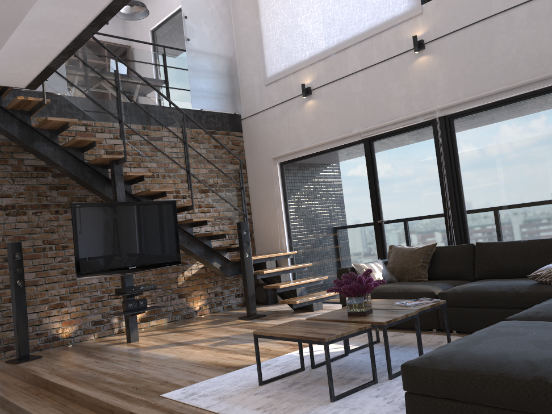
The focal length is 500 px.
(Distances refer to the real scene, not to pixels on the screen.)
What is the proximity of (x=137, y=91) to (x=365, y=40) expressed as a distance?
9.09ft

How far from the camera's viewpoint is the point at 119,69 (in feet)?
22.1

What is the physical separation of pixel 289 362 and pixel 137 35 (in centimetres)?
853

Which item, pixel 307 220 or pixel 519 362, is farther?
pixel 307 220

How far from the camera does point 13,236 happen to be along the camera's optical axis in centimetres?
550

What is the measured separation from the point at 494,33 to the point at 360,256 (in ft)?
9.61

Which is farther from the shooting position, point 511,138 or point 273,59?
point 273,59

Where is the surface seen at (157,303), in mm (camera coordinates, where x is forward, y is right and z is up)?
(6558, -1548, -1262)

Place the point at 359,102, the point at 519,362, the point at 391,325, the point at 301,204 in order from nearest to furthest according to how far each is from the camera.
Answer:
the point at 519,362 < the point at 391,325 < the point at 359,102 < the point at 301,204

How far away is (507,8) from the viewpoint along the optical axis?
488 cm

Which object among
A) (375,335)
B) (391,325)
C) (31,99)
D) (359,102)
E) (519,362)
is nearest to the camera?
(519,362)

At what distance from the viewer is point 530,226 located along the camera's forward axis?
4.88 meters

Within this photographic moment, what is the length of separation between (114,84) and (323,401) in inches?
163

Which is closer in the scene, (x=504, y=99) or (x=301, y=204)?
(x=504, y=99)

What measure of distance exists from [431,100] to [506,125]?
2.77 feet

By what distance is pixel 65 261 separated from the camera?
5.84m

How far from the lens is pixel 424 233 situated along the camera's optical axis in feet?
18.8

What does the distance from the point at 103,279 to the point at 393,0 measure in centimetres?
475

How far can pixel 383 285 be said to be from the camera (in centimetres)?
477

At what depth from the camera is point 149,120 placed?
18.8 ft

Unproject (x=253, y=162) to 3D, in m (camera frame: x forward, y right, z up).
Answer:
(7.76, -0.35, 0.68)

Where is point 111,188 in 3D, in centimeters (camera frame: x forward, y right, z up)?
(584, -191, 21)

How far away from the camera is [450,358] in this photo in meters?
2.06
